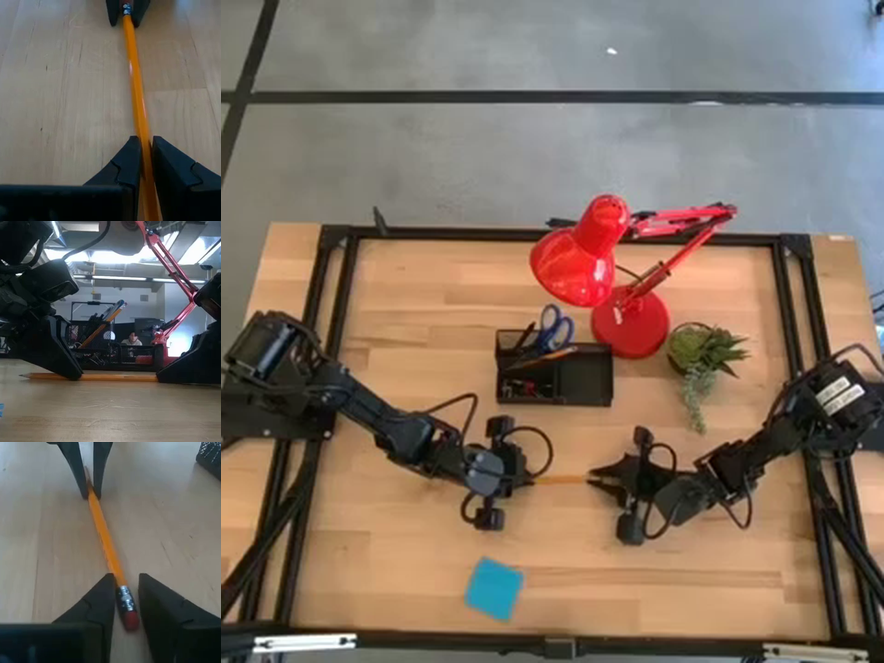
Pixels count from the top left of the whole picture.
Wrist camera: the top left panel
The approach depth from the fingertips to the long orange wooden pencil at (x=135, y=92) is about 1.0 cm.
